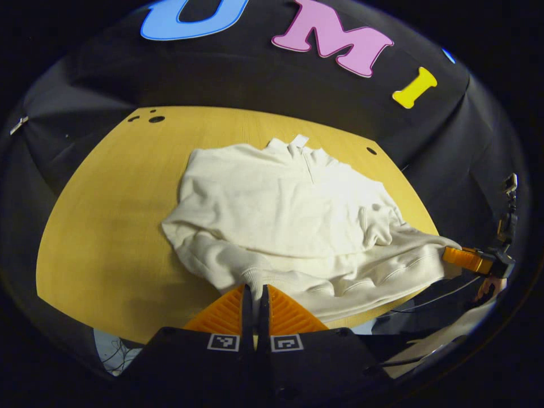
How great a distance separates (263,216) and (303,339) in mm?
245

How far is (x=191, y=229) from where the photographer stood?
9.81 inches

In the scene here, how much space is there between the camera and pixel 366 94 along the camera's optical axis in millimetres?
490

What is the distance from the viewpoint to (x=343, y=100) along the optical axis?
536 millimetres

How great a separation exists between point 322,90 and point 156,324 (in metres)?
0.80

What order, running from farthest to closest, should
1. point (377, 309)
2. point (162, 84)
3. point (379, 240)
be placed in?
1. point (162, 84)
2. point (379, 240)
3. point (377, 309)

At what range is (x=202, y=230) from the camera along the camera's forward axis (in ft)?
0.82

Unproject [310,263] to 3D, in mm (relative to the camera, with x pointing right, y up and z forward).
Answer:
(63, -107, 274)

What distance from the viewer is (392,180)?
58.0 cm

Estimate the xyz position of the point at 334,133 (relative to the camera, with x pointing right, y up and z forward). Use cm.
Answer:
(26.0, 32.5, 65.9)

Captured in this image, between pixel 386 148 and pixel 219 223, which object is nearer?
pixel 219 223

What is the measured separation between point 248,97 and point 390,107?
571 millimetres

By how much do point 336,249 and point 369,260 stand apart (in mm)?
79

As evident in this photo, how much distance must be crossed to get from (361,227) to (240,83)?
0.59m

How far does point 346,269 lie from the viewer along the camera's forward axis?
27.7cm

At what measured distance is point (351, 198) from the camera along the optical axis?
1.300ft

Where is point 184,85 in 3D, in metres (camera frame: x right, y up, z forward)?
(-0.278, 0.454, 0.429)

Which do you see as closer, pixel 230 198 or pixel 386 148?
pixel 230 198

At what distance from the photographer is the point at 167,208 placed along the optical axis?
0.27 m

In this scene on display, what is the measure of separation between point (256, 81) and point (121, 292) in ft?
2.28

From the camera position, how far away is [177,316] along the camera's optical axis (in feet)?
0.58

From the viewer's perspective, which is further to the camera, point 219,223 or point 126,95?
point 126,95

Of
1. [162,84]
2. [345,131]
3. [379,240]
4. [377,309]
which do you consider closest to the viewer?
[377,309]
